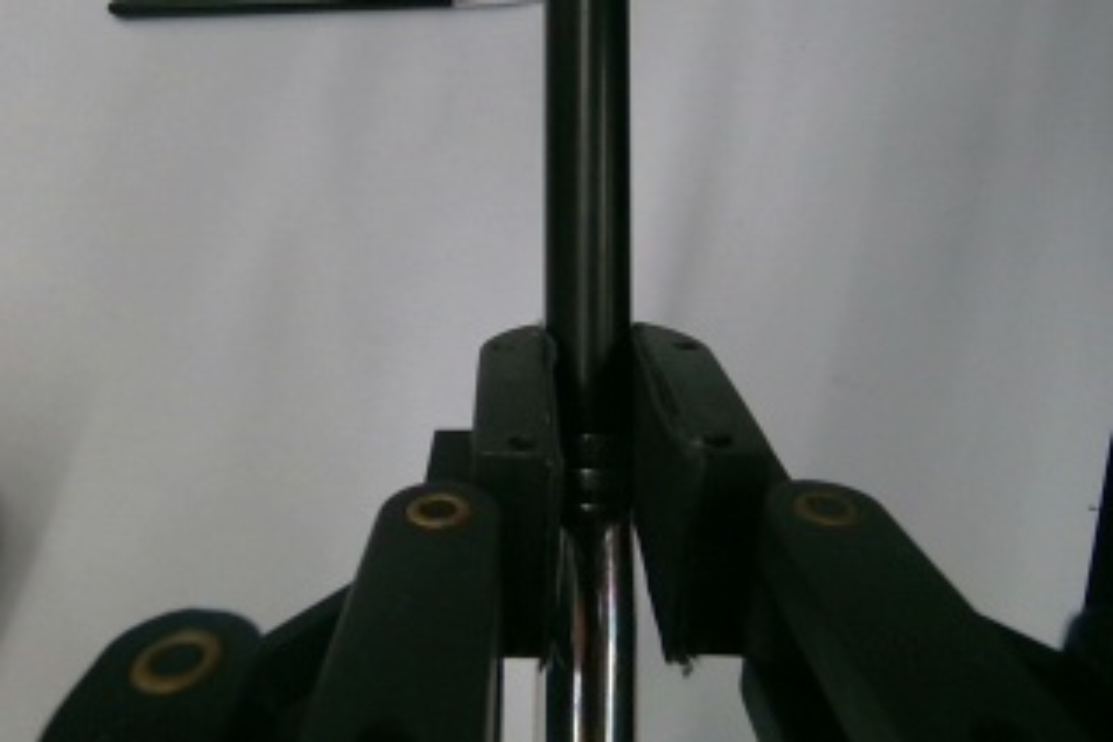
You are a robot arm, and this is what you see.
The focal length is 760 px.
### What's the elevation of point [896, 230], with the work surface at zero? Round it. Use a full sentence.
Relative to the work surface, the height of point [896, 230] is 0.00 metres.

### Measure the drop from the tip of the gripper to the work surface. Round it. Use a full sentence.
To bring its tips level with the work surface, the hand must descend 0.10 metres.

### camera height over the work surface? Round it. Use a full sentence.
The lens's height over the work surface is 0.21 metres.

